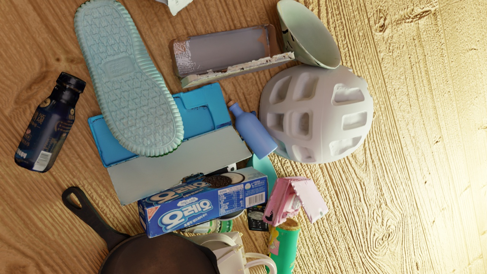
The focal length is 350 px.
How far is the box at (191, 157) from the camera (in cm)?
62.6
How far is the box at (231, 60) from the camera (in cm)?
65.4
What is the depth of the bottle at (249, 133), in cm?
70.4
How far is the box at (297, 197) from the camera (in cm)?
71.9
